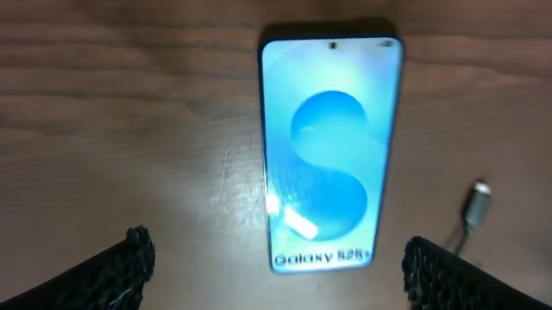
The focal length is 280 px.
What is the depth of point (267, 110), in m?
0.148
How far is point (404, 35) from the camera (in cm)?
14.8
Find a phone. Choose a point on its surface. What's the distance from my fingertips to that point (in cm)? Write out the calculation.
Where the fingertips would meet: pixel (275, 254), depth ≈ 9.5 cm
Phone: pixel (330, 77), depth ≈ 14.5 cm
Ahead = object depth - fingertip depth = 14.5 - 9.5 = 5.0 cm
Right of the fingertips ≈ 2.8 cm
Down from the fingertips ≈ -7.4 cm
Total distance = √(ahead² + right² + down²) = √(5.0² + 2.8² + (-7.4)²) = 9.4 cm
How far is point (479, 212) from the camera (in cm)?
19.8
